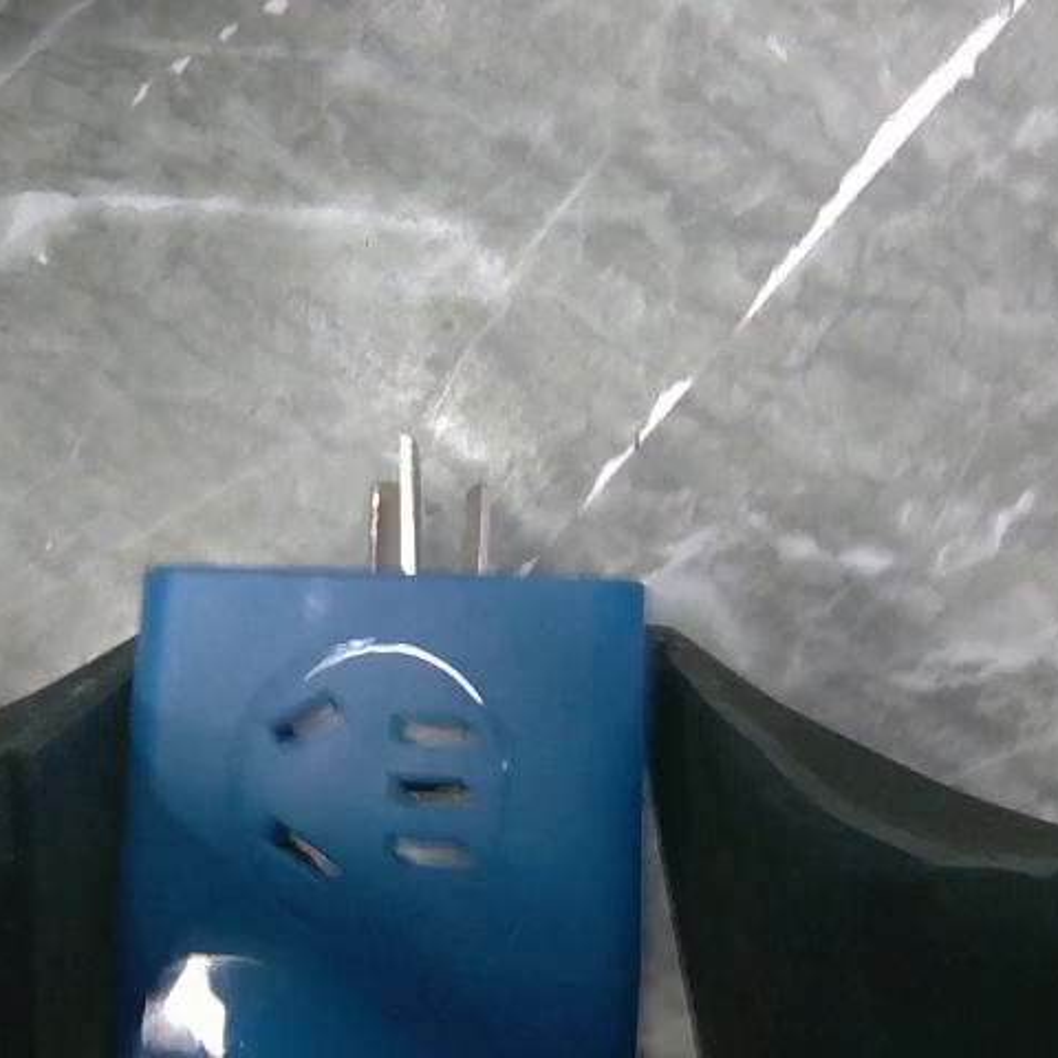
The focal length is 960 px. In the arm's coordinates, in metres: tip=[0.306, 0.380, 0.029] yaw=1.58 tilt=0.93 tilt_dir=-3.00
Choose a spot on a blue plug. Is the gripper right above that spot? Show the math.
Blue plug: pixel (382, 816)
Spot straight below the gripper: (414, 644)
Error right in the picture ~ 0.006 m (measured parallel to the ground, though from here the point appears left of the landing spot)
Error up in the picture ~ -0.015 m
Picture right, in the arm's axes = (cos(yaw), sin(yaw)) = (cos(1.58), sin(1.58)) = (-0.009, 1.000)
Picture up, in the arm's axes = (-sin(yaw), cos(yaw)) = (-1.000, -0.009)
Move = error right * picture right + error up * picture up = 0.006 * (-0.009, 1.000) + (-0.015) * (-1.000, -0.009) = (0.015, 0.006) m
Goal = tip + move = (0.306, 0.380) + (0.015, 0.006) = (0.321, 0.386) m
Distance to move = sqrt(0.015**2 + 0.006**2) = 0.016 m
Lined up (within 0.02 m)? 0.016 < 0.02, so yes
